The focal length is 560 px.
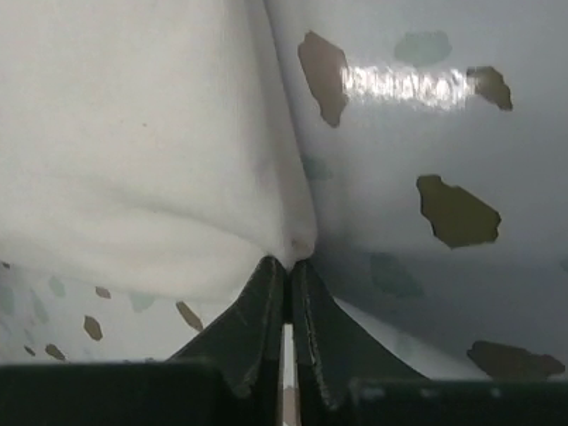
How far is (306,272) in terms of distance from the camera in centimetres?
12.9

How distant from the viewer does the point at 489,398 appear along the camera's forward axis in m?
0.03

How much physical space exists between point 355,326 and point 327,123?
0.166ft

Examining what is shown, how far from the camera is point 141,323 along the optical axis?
22.0cm

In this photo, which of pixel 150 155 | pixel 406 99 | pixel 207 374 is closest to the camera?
pixel 207 374

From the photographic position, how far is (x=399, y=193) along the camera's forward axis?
0.404ft

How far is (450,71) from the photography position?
0.341ft

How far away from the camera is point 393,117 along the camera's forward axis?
0.379ft

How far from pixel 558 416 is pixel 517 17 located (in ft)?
0.26

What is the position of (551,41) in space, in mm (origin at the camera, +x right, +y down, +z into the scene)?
(45, -29, 92)

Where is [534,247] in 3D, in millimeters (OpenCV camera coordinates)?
(50, 7, 110)

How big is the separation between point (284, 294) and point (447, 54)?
6.0 cm

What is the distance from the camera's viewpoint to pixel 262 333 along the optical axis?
0.09m

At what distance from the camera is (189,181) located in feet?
0.49

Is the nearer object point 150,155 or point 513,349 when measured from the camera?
point 513,349

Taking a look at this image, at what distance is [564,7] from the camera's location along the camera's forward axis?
0.09 meters

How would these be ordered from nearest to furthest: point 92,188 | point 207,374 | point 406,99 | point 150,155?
point 207,374 → point 406,99 → point 150,155 → point 92,188

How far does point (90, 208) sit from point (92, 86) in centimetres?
4.5

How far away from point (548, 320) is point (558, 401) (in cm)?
9.3

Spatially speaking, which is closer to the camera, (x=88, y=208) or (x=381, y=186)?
(x=381, y=186)

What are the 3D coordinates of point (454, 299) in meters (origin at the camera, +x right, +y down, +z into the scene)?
(0.039, 0.020, 0.127)

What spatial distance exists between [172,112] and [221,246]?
0.04 metres
